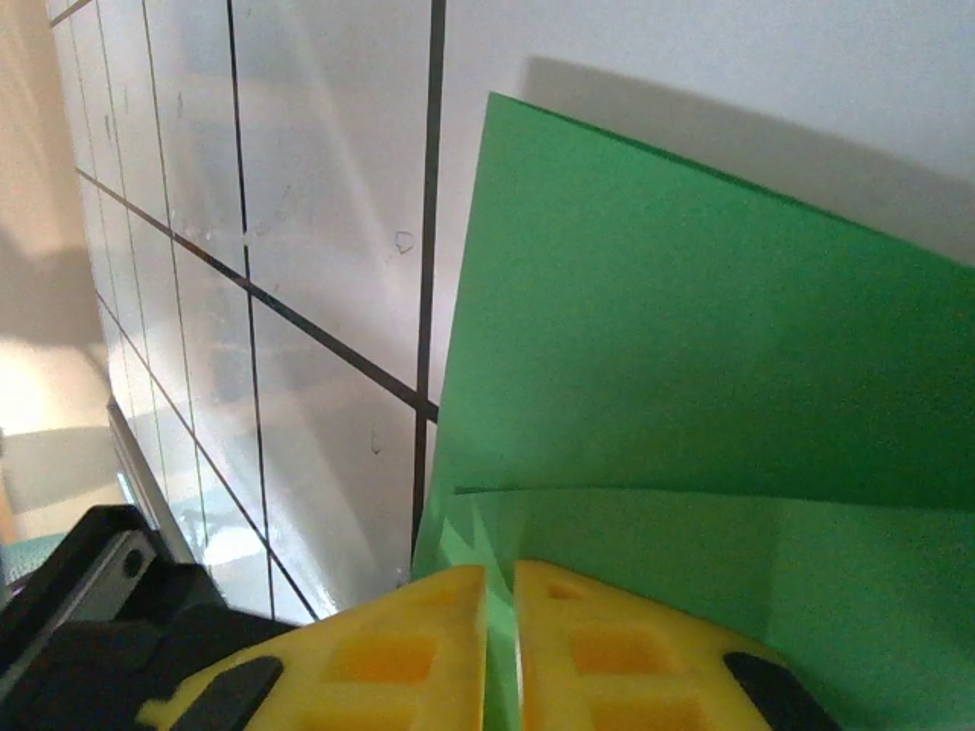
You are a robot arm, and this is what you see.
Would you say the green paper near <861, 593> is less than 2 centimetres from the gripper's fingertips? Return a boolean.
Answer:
false
